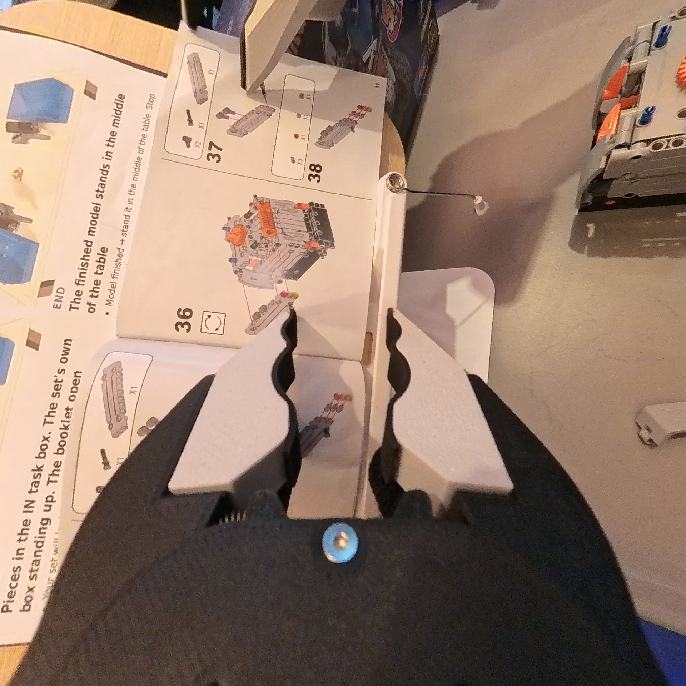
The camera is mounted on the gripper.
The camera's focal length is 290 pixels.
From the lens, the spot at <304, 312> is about 15.6 cm away.
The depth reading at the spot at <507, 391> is 27.4 cm.
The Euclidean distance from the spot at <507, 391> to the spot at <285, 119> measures 28.1 cm.
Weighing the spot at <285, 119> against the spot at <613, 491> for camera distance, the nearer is the spot at <285, 119>.
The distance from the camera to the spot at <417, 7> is 31.1 cm.
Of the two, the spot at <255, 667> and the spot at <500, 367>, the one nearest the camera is the spot at <255, 667>.
